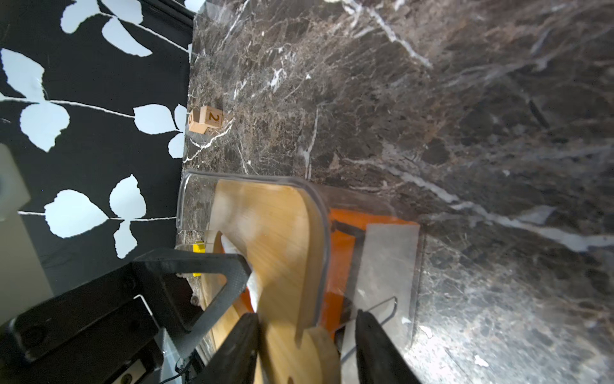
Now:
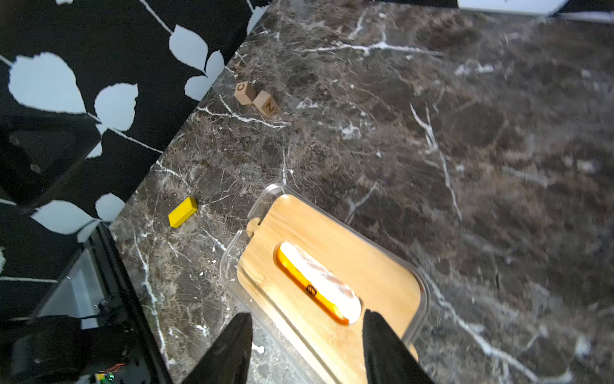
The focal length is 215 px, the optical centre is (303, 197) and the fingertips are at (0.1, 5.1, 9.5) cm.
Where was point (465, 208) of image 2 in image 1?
[430, 47]
